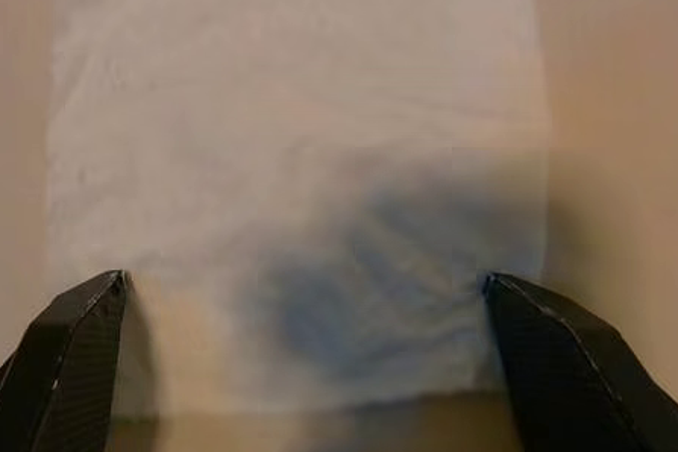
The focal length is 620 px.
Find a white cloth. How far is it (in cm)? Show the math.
Position in the image: (299, 114)
Edges: (49, 155), (545, 140)
Apparent size = √((545 - 49)² + (155 - 140)²) = 496 px
Real size ≈ 8.7 cm
Depth = focal length · real size / apparent size = 620 · 8.7 / 496 = 10.9 cm
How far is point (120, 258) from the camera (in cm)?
10.7
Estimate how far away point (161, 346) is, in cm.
10.4
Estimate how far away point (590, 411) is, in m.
0.076
